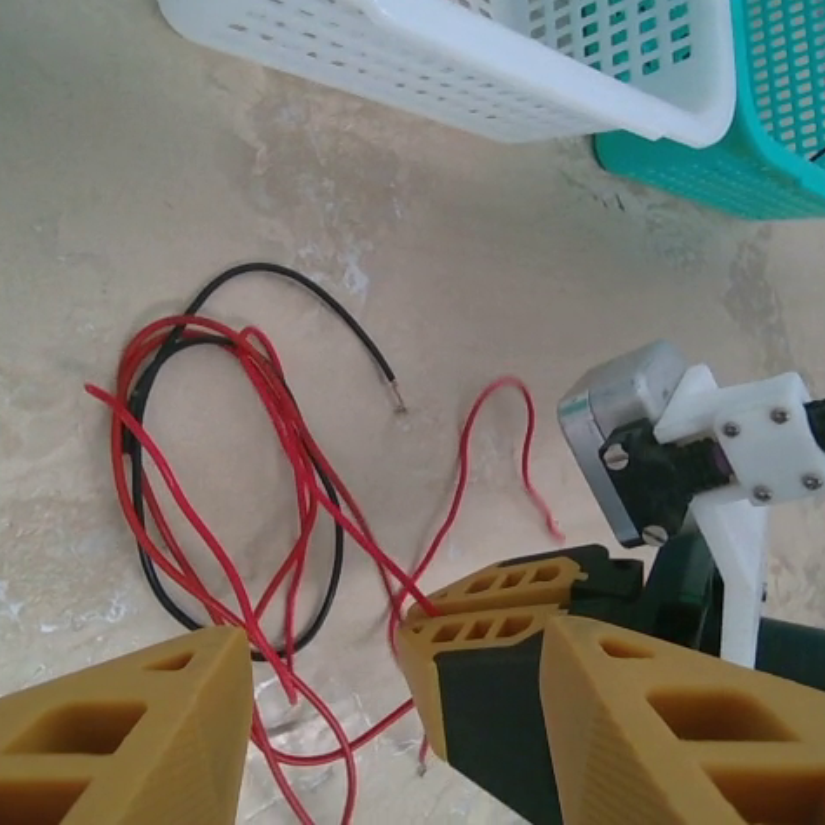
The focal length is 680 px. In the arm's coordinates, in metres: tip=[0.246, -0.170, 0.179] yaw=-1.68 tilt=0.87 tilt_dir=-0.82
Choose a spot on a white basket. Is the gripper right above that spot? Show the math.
White basket: pixel (514, 67)
Spot straight below the gripper: (81, 570)
Error right in the image ≈ 0.090 m
Error up in the image ≈ 0.160 m
Image right, in the arm's axes = (cos(yaw), sin(yaw)) = (cos(-1.68), sin(-1.68)) = (-0.109, -0.994)
Image up, in the arm's axes = (-sin(yaw), cos(yaw)) = (0.994, -0.109)
Move = error right × image right + error up × image up = 0.090 × (-0.109, -0.994) + 0.160 × (0.994, -0.109) = (0.149, -0.107) m
Goal = tip + move = (0.246, -0.170) + (0.149, -0.107) = (0.395, -0.277) m
Length of the move = √(0.149² + (-0.107)²) = 0.183 m
Lined up (within 0.02 m)? 0.183 ≥ 0.02, so no
